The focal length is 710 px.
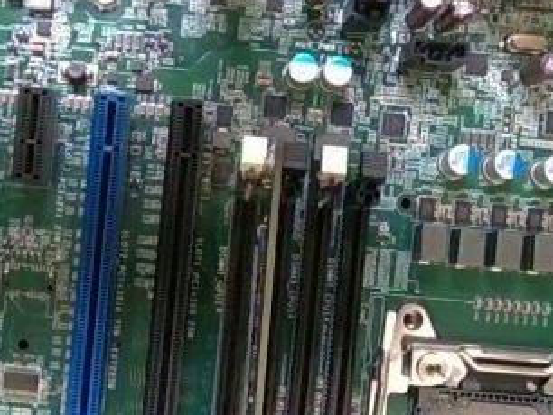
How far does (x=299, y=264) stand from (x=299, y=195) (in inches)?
0.74

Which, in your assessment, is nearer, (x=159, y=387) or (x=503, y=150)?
(x=159, y=387)

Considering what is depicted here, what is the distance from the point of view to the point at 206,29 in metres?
0.20

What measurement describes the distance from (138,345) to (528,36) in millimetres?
139

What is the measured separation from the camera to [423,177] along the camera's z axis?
20.8 centimetres

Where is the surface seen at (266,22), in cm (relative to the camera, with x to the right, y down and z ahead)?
(-0.3, -5.1, 20.7)

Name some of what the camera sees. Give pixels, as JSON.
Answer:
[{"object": "ram", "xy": [264, 307]}]

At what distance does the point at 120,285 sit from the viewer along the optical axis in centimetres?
19.4

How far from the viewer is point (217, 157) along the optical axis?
0.659ft

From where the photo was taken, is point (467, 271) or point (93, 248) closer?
point (93, 248)

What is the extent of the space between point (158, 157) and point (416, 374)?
0.09 meters

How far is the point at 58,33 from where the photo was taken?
198mm

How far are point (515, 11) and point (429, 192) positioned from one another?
2.25 inches

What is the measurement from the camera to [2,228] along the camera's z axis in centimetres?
19.1

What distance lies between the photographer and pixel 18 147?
7.26 inches

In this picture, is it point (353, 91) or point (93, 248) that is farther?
point (353, 91)

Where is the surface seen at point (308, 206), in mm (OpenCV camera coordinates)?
(8, 0, 199)

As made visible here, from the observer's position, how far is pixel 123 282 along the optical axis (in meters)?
0.19
